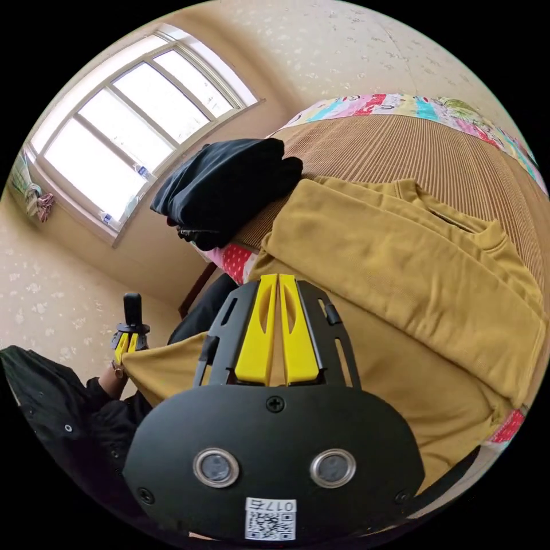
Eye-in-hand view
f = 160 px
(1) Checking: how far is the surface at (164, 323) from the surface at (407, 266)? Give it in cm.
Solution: It's about 158.4 centimetres.
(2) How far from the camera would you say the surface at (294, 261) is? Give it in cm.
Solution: Looks like 25.1 centimetres.
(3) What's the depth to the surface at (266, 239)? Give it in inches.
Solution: Close to 12.4 inches.
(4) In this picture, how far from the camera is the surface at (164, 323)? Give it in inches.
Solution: Around 46.5 inches.
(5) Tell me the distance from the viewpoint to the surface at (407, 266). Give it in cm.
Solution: The surface at (407, 266) sits about 15.3 centimetres away.
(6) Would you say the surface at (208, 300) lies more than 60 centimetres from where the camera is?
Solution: no
